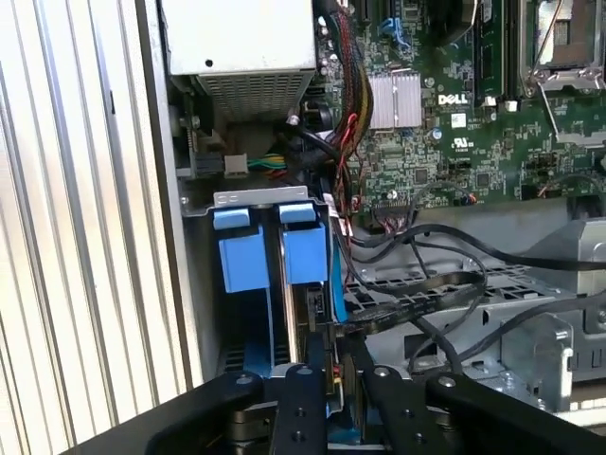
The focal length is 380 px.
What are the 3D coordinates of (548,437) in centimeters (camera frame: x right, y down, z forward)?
(5.0, 4.2, 7.5)

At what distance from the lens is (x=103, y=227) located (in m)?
0.309

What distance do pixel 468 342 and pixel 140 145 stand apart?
29.6 centimetres

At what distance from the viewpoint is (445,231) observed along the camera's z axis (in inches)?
13.57

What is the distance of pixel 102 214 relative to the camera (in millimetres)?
307

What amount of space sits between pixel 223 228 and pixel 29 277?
0.231 m

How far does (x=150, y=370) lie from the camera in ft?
1.082

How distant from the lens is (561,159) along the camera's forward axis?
0.341 meters

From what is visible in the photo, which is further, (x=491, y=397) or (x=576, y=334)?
(x=576, y=334)

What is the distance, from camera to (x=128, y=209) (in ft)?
1.017

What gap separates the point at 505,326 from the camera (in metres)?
0.247

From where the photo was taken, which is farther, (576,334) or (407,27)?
(407,27)

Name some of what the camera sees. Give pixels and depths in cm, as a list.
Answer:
- disk (306, 254): 18.2 cm
- board (446, 123): 32.2 cm

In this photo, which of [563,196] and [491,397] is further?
[563,196]

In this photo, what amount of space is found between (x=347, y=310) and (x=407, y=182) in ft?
0.414

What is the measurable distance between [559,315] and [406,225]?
0.130 meters

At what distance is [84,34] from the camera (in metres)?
0.291

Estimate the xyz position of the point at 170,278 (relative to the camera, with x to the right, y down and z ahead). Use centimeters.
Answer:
(-5.9, 2.0, 16.7)
